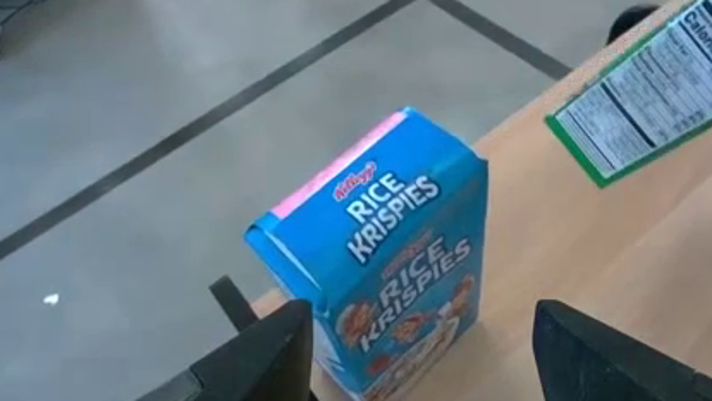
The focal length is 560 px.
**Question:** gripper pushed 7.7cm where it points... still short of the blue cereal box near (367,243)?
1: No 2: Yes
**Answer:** 1

